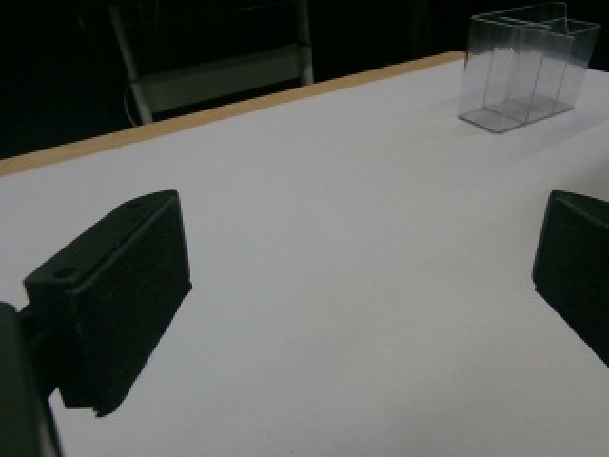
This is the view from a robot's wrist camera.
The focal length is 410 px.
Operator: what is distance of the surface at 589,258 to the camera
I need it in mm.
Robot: That's 81 mm.
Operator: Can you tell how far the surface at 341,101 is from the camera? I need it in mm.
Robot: About 515 mm.
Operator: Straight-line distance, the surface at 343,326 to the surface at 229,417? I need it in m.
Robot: I get 0.075 m.
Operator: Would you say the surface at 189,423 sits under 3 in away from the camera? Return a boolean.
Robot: false
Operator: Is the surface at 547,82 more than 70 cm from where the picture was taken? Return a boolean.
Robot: false
